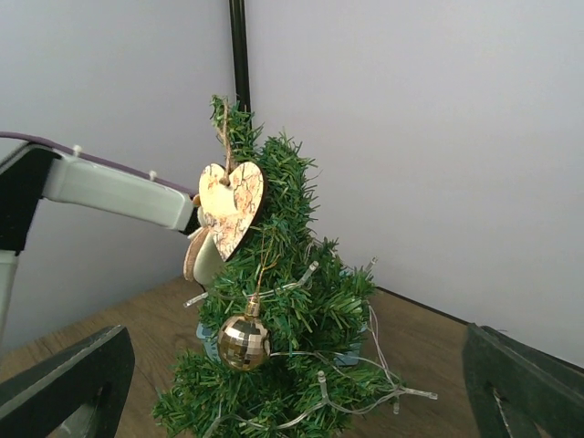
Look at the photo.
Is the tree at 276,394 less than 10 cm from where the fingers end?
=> Nope
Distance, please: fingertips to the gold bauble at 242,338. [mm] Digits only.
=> 147
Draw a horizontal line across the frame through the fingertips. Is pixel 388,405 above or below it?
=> Below
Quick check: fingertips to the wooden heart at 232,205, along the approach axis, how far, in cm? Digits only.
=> 18.3
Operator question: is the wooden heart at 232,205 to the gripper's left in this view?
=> Yep
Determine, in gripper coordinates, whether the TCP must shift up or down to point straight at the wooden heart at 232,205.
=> down
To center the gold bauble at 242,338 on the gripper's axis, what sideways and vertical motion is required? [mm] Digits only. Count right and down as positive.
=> (-34, 97)
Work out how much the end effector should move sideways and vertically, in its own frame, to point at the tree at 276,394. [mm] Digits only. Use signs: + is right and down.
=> (-14, 175)
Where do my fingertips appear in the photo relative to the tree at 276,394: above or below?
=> Above
